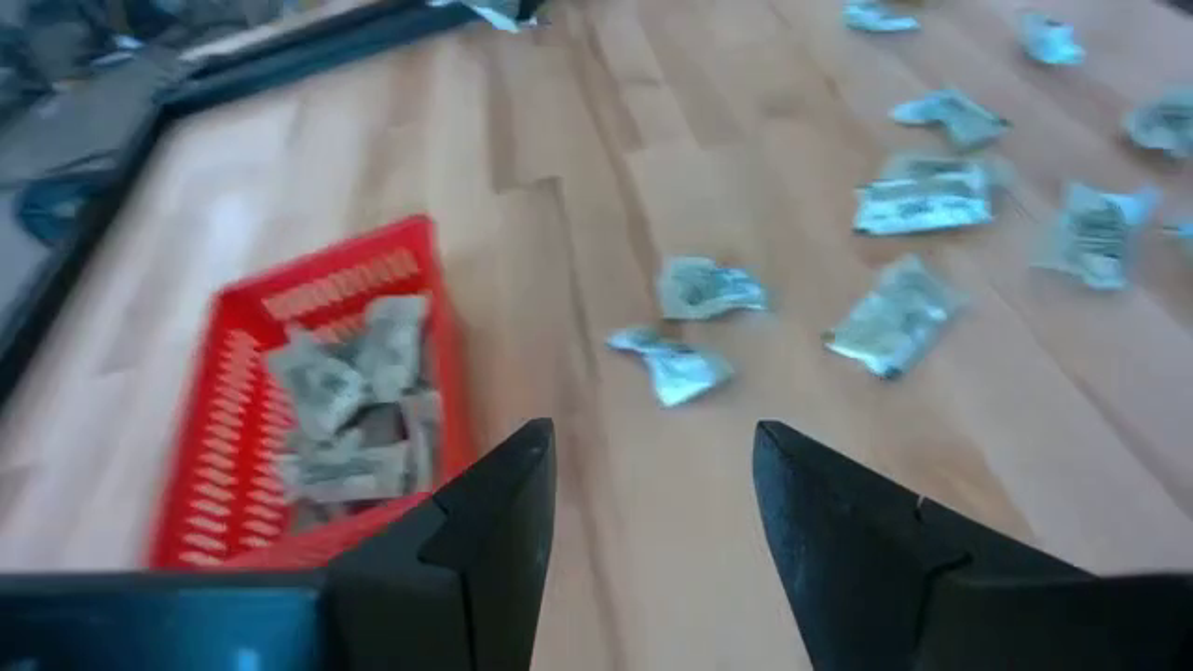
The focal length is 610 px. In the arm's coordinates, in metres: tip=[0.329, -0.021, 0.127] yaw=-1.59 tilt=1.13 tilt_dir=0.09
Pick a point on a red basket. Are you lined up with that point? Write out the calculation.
Red basket: pixel (226, 513)
Spot straight below the gripper: (721, 651)
Offset right in the image ≈ -0.183 m
Offset up in the image ≈ 0.052 m
Image right, in the arm's axes = (cos(yaw), sin(yaw)) = (cos(-1.59), sin(-1.59)) = (-0.019, -1.000)
Image up, in the arm's axes = (-sin(yaw), cos(yaw)) = (1.000, -0.019)
Move = offset right × image right + offset up × image up = -0.183 × (-0.019, -1.000) + 0.052 × (1.000, -0.019) = (0.055, 0.182) m
New position = tip + move = (0.329, -0.021) + (0.055, 0.182) = (0.384, 0.161) m
Length of the move = √(0.055² + 0.182²) = 0.190 m
Lined up (within 0.02 m)? 0.190 ≥ 0.02, so no
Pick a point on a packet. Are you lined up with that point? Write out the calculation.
Packet: pixel (888, 332)
Spot straight below the gripper: (721, 651)
Offset right in the image ≈ 0.084 m
Offset up in the image ≈ 0.111 m
Image right, in the arm's axes = (cos(yaw), sin(yaw)) = (cos(-1.59), sin(-1.59)) = (-0.019, -1.000)
Image up, in the arm's axes = (-sin(yaw), cos(yaw)) = (1.000, -0.019)
Move = offset right × image right + offset up × image up = 0.084 × (-0.019, -1.000) + 0.111 × (1.000, -0.019) = (0.109, -0.086) m
New position = tip + move = (0.329, -0.021) + (0.109, -0.086) = (0.438, -0.107) m
Length of the move = √(0.109² + (-0.086)²) = 0.139 m
Lined up (within 0.02 m)? 0.139 ≥ 0.02, so no
